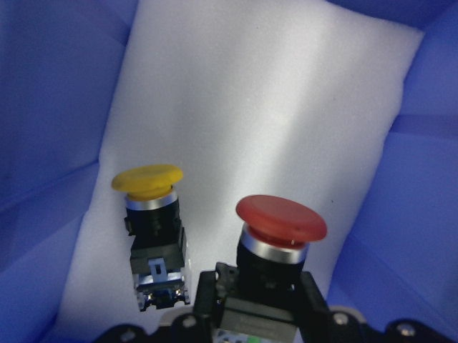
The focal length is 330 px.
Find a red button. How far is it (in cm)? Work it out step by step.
Pixel: (280, 221)
Opposite edges: (236, 210), (325, 234)
Apparent span = sqrt((325 - 236)^2 + (234 - 210)^2) = 92 px
Actual span ≈ 4.0 cm
Depth = focal length * actual span / apparent span = 330 * 4.0 / 92 = 14.3 cm
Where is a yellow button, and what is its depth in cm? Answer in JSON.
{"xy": [147, 182], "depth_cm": 18.1}
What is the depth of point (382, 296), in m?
0.19
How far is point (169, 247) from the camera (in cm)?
18.5
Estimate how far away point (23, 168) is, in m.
0.13
